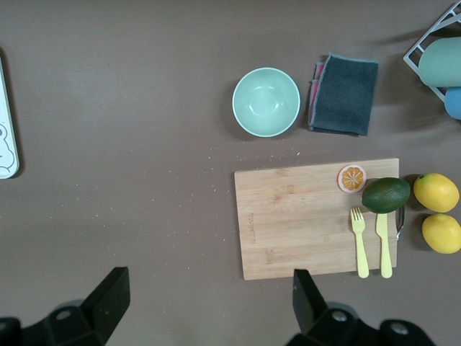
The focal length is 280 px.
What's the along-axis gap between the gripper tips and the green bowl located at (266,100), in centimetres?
The green bowl located at (266,100) is 38.7 centimetres ahead.
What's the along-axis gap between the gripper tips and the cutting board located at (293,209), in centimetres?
The cutting board located at (293,209) is 39.9 centimetres ahead.
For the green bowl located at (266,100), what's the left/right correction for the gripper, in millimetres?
Roughly 80 millimetres to the right.
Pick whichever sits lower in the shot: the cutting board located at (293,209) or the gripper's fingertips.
In the shot, the gripper's fingertips appear lower than the cutting board located at (293,209).
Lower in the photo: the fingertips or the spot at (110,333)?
The spot at (110,333) is lower in the photo.
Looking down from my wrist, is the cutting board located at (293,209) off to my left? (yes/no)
No
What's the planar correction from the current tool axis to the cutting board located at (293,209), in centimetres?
To center the cutting board located at (293,209) on the tool axis, the gripper moves 13.9 centimetres to the right and 5.9 centimetres down.
